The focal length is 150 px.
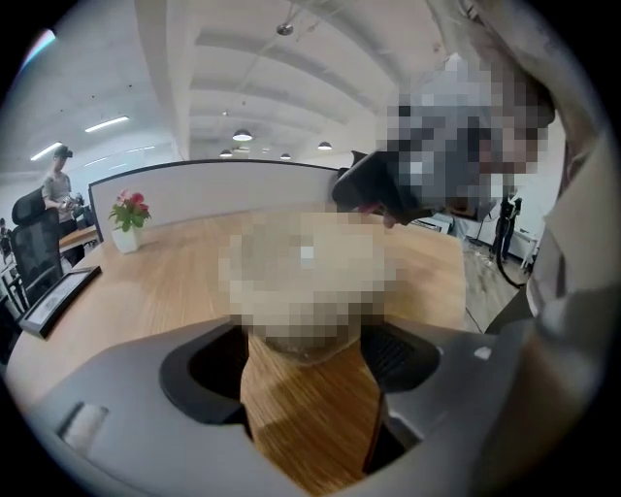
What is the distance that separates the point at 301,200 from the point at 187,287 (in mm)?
817

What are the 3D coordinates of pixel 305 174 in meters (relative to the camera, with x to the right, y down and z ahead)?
(-0.018, -0.450, 0.847)

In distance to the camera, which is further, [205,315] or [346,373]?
[205,315]

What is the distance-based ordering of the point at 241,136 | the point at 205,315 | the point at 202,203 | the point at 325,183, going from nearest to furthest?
the point at 205,315
the point at 202,203
the point at 325,183
the point at 241,136

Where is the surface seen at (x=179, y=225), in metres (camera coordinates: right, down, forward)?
(-0.495, -0.082, 0.457)

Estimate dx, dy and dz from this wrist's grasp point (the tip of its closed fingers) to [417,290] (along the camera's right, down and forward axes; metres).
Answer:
(0.163, 0.015, 0.082)

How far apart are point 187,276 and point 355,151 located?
1.214 metres

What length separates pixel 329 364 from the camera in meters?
0.105

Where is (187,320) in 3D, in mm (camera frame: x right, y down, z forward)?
(-137, 85, 129)

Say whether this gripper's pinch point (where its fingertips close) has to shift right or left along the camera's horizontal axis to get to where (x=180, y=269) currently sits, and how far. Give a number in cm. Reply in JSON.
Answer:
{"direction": "left", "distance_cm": 23.8}

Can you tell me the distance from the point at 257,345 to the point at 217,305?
3.06 inches

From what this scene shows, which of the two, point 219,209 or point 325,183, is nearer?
point 219,209

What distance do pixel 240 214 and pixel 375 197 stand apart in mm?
625

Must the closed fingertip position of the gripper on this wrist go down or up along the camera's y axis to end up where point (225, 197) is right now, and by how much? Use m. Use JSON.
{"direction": "up", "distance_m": 0.288}

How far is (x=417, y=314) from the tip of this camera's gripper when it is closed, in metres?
0.142

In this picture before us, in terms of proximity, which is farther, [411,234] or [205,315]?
[411,234]

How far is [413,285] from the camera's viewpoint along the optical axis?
0.202m

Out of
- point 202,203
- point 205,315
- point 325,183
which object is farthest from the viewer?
point 325,183

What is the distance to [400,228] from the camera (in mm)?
500

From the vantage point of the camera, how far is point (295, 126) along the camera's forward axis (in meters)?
5.067

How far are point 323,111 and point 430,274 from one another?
6382 millimetres

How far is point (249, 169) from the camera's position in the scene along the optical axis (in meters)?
0.642

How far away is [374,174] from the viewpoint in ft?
0.417

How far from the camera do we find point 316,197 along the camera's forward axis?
972mm

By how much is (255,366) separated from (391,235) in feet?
1.527

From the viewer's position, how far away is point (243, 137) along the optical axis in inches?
132.32

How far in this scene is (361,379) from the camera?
91 mm
